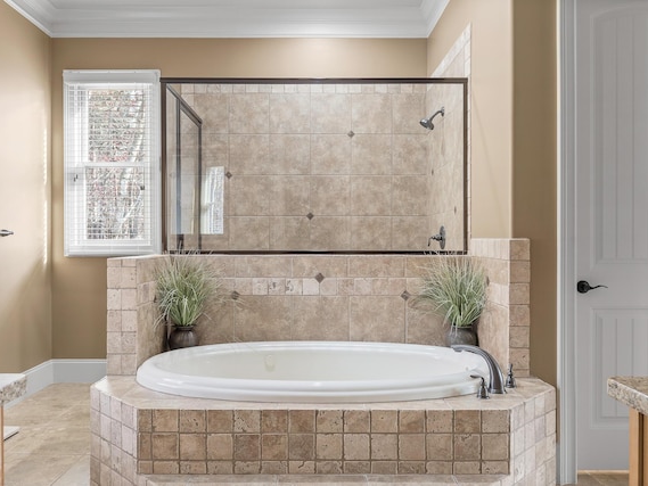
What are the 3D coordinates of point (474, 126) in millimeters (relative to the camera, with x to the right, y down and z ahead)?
(781, -604, 3036)

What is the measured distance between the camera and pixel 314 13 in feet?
13.6

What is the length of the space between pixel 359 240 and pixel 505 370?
3.46ft

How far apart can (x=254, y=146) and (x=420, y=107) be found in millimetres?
953

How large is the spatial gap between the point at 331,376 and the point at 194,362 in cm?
69

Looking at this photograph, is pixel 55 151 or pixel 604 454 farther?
pixel 55 151

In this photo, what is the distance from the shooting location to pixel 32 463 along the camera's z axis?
2.67 meters

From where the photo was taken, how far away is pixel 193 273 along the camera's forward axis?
9.87ft

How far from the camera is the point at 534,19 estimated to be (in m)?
2.52

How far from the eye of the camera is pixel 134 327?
2.61 meters

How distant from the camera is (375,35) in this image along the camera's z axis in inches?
167

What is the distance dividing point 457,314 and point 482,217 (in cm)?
50

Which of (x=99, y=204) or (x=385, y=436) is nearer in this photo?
(x=385, y=436)

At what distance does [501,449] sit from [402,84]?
196 cm

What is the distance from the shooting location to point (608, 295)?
250cm

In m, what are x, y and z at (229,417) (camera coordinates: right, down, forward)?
(-0.33, 0.61, 2.05)

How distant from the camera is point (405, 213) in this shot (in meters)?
3.30

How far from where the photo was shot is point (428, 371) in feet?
9.10

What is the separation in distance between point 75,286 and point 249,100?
2.06 metres

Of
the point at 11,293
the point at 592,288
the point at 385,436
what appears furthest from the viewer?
the point at 11,293

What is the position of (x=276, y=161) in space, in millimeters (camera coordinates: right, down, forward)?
(-268, -458, 3251)

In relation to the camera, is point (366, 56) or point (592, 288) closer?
point (592, 288)

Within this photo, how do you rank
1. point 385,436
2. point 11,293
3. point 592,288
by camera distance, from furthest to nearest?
point 11,293, point 592,288, point 385,436
